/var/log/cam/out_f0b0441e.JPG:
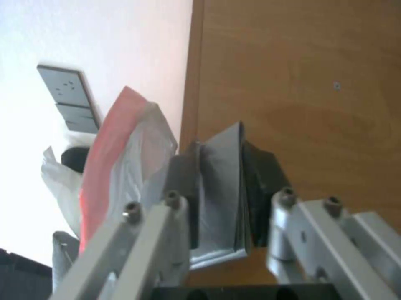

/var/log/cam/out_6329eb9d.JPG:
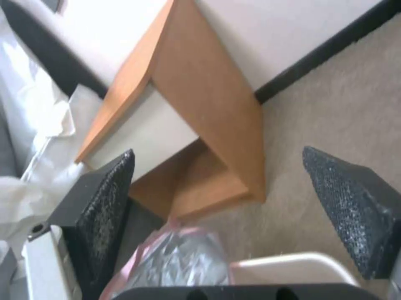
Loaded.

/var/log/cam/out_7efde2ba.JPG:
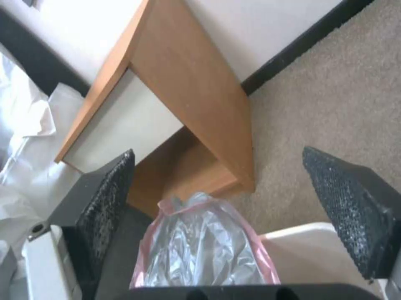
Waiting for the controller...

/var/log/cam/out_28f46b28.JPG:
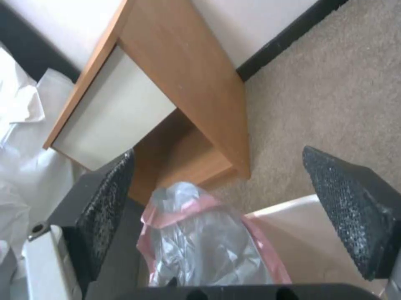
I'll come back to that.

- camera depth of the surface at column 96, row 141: 54.1 centimeters
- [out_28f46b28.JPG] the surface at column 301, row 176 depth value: 49.5 centimeters
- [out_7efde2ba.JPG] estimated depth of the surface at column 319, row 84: 60.5 centimeters
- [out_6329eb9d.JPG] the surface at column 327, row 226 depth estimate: 47.4 centimeters
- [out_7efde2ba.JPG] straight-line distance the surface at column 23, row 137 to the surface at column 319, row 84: 91.3 centimeters
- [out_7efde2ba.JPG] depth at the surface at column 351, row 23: 60.8 centimeters
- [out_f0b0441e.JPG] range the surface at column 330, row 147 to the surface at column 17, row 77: 63.5 centimeters
